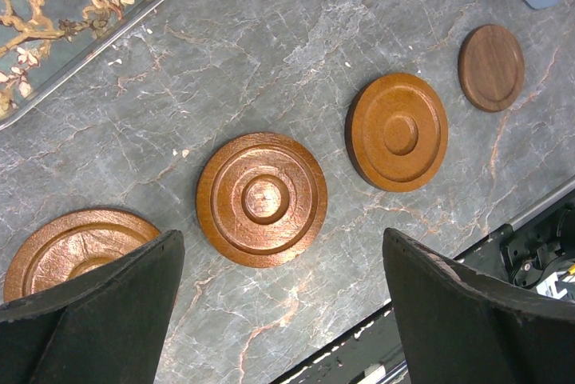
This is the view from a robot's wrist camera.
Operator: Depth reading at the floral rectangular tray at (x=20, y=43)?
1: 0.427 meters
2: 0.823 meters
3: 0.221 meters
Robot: 3
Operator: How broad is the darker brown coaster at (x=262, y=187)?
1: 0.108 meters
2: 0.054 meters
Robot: 1
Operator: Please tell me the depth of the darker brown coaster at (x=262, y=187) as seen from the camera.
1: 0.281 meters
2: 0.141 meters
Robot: 1
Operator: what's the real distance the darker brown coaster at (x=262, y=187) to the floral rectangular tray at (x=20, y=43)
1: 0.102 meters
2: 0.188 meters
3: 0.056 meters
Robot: 2
